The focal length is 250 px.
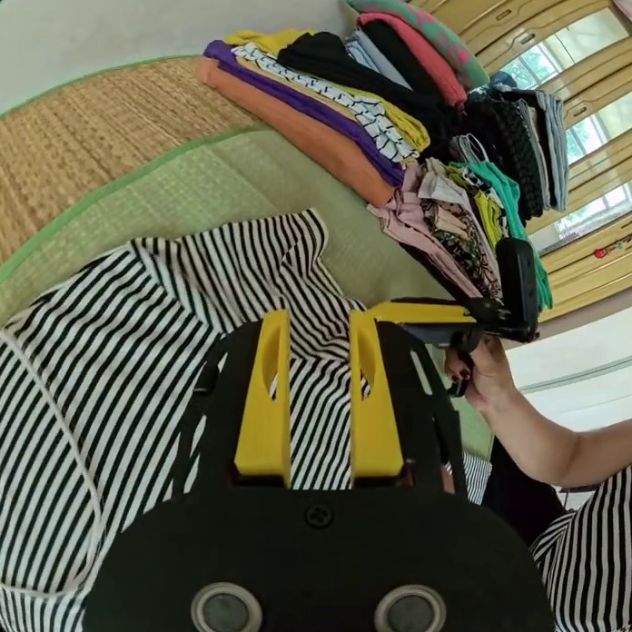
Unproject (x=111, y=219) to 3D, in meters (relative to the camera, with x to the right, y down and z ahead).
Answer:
(-0.229, -0.109, 0.220)

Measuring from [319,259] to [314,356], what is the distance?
0.142 m

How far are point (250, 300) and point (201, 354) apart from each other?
0.084 meters

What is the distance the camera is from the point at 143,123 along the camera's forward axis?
0.271 m

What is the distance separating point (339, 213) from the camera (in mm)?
433

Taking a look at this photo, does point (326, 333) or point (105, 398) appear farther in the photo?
point (326, 333)

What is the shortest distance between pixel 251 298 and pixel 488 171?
0.558m

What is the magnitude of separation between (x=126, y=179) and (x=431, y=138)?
45.9 centimetres

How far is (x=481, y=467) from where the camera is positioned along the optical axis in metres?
0.425

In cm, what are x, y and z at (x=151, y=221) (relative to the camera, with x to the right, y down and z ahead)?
(-19.0, -11.0, 24.7)

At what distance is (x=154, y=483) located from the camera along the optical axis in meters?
0.173

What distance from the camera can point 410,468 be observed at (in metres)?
0.060

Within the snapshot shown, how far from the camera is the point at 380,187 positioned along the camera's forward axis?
1.405ft

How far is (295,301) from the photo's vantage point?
1.037 ft

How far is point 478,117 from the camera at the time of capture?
64.1 cm

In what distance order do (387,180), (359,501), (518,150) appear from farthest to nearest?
(518,150) > (387,180) > (359,501)

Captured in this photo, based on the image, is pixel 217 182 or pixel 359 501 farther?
pixel 217 182

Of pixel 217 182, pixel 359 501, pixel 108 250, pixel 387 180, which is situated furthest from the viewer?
pixel 387 180

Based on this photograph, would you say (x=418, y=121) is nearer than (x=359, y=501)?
No

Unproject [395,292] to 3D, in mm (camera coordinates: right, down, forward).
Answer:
(143, -42, 447)

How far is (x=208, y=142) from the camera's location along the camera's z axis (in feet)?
1.065

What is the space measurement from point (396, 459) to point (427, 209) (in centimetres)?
59.3

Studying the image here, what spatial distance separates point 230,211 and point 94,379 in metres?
0.251
